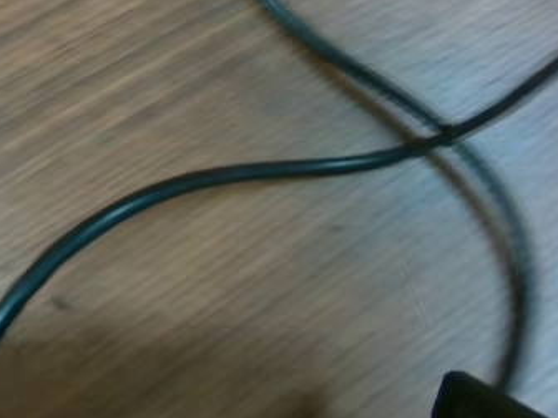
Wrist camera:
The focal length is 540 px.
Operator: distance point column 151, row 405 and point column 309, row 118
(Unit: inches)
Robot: 2.8 inches
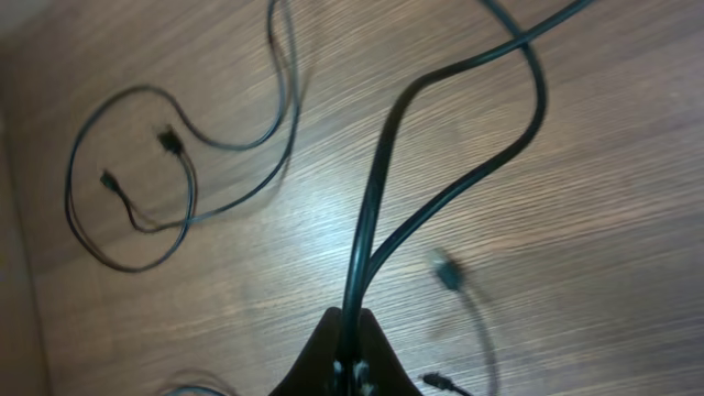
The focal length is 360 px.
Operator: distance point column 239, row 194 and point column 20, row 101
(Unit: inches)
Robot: 12.6 inches
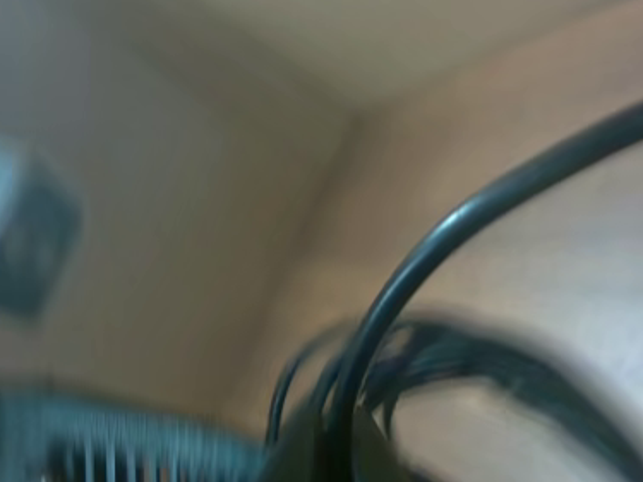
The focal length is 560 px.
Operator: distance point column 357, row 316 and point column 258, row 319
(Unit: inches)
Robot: 11.2 inches
